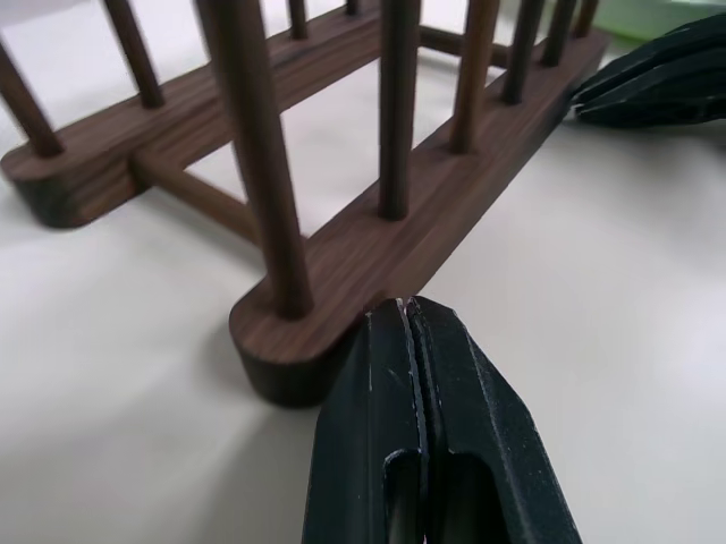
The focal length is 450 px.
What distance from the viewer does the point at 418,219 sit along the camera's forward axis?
12.3 centimetres

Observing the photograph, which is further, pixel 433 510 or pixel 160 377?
pixel 160 377

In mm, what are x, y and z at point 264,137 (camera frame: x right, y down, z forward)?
(-16, -23, 76)

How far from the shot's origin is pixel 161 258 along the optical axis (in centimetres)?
14.3

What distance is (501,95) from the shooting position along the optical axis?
169 mm

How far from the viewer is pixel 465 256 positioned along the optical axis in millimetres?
140

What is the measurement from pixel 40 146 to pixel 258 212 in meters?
0.112

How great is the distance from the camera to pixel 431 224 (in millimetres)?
122

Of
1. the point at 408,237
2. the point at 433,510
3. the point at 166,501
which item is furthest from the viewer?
the point at 408,237

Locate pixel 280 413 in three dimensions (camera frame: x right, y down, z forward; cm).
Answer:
(-1.9, 3.2, 10.5)

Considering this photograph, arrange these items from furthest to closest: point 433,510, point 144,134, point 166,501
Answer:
point 144,134
point 166,501
point 433,510

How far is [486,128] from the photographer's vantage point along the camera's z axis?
0.510 ft

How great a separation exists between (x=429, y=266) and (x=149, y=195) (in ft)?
0.358

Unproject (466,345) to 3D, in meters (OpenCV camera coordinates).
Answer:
(0.017, 0.012, 0.074)

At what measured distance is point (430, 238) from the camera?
4.76 inches

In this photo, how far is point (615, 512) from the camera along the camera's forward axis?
8.8 centimetres

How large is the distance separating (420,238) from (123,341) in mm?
83

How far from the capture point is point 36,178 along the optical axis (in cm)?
14.2

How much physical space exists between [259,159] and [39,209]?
11.9cm

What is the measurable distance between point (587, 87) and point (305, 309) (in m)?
0.169

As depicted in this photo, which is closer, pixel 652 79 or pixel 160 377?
pixel 160 377

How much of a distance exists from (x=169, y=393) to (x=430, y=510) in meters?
0.073

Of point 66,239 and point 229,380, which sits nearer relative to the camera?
point 229,380
